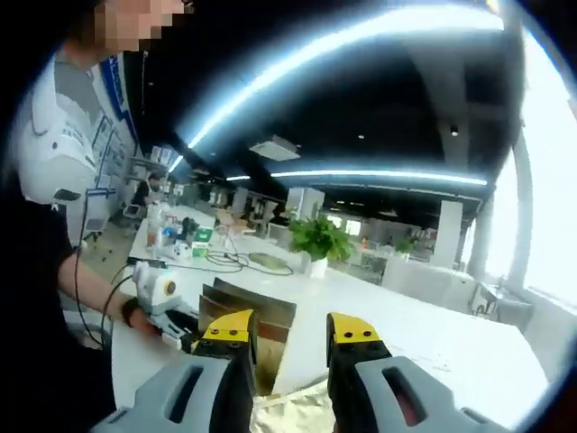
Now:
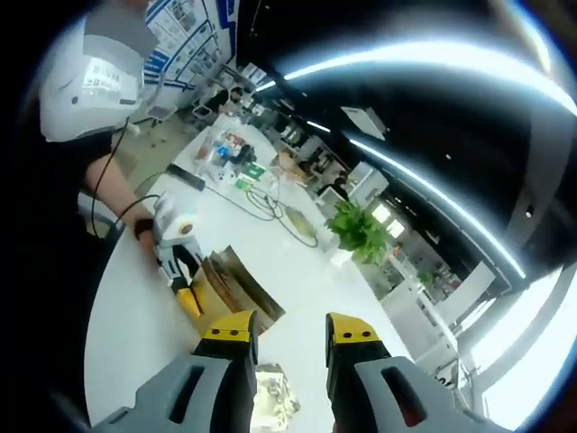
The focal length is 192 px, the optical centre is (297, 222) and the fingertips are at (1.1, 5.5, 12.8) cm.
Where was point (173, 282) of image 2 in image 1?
[182, 341]
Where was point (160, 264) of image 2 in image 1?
[161, 332]
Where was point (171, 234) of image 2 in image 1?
[159, 296]
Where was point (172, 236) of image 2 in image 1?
[161, 300]
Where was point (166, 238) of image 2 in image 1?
[156, 303]
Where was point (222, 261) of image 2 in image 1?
[215, 291]
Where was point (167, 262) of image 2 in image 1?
[167, 327]
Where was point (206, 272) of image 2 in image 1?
[206, 311]
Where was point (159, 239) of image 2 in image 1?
[149, 309]
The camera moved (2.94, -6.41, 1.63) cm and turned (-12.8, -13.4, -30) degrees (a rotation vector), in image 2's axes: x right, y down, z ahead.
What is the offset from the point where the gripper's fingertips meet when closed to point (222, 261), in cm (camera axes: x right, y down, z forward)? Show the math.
Same point in image 1: (215, 291)
Lens distortion: large, but it has little effect on this depth
Without the rotation = (215, 291) rotated by (12.8, 13.4, 30) degrees = (254, 210)
Parallax in y = 210 - 261 = -51 px
Pixels from centre = 210 - 222 = -12 px
Depth = (focal length * move down - pixels from centre * move ahead) / parallax = (192 * (-6.41) - (-12) * 1.63) / (-51) = (-1230.72 - (-19.56)) / (-51) = -1211.16 / (-51) = 23.7 cm
Right of the camera: about -10.0 cm
Down from the camera: about 5.1 cm
Offset = (right, down, depth) - fingertips = (-10.0, 5.1, 23.7) - (1.1, 5.5, 12.8) = (-11.1, -0.4, 10.9) cm
Between the fingers? no
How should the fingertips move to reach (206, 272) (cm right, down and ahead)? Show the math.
Same point in image 1: (206, 311)
Lens distortion: large, but it has little effect on this depth
Without the rotation = (206, 311) rotated by (12.8, 13.4, 30) degrees = (241, 221)
Parallax in y = 221 - 272 = -51 px
Pixels from centre = 221 - 222 = -1 px
Depth = (focal length * move down - pixels from centre * move ahead) / parallax = (192 * (-6.41) - (-1) * 1.63) / (-51) = (-1230.72 - (-1.63)) / (-51) = -1229.09 / (-51) = 24.1 cm
Right of the camera: about -12.9 cm
Down from the camera: about 7.0 cm
Offset = (right, down, depth) - fingertips = (-12.9, 7.0, 24.1) - (1.1, 5.5, 12.8) = (-14.0, 1.5, 11.3) cm
Between the fingers? no
